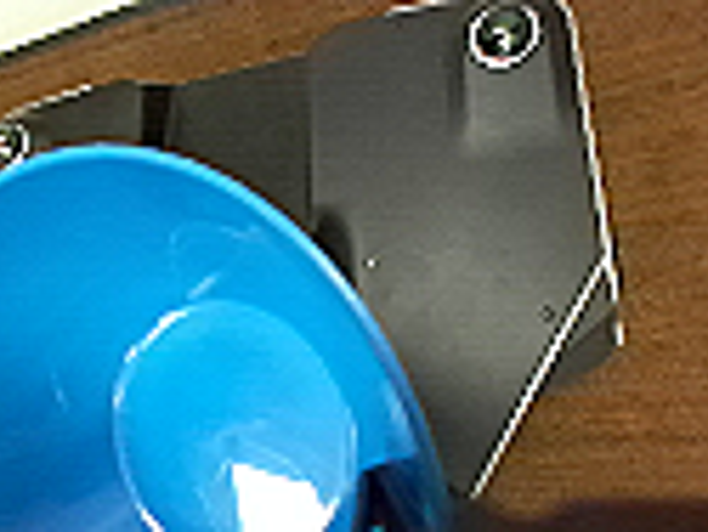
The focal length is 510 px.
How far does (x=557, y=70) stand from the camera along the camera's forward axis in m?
0.427

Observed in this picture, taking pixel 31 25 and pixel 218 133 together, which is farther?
pixel 31 25

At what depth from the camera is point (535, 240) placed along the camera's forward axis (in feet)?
1.339

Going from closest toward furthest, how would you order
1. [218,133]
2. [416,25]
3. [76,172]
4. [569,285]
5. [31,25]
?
[76,172] → [569,285] → [416,25] → [218,133] → [31,25]

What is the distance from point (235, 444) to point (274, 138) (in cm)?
40.6

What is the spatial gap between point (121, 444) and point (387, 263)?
0.927ft

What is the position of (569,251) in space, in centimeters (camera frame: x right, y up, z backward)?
(16.3, 1.1, -40.0)

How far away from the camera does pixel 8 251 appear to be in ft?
0.462

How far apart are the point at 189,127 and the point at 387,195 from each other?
0.878ft

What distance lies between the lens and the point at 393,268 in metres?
0.429

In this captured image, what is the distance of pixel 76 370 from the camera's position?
0.171 m

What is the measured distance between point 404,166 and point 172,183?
33.8cm

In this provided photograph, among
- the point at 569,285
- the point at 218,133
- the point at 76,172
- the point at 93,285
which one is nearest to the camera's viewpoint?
the point at 76,172

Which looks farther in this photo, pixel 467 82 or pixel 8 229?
pixel 467 82

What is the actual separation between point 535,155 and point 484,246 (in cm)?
8.4

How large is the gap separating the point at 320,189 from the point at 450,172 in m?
0.114

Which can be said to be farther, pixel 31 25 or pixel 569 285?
pixel 31 25

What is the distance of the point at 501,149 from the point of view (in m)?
0.428

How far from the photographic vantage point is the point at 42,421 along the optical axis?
0.544 ft

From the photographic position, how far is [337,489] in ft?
0.523

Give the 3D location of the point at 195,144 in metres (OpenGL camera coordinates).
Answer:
(-0.176, 0.136, -0.559)

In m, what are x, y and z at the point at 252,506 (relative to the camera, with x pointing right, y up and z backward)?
(-0.033, -0.078, -0.165)

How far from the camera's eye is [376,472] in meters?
0.123
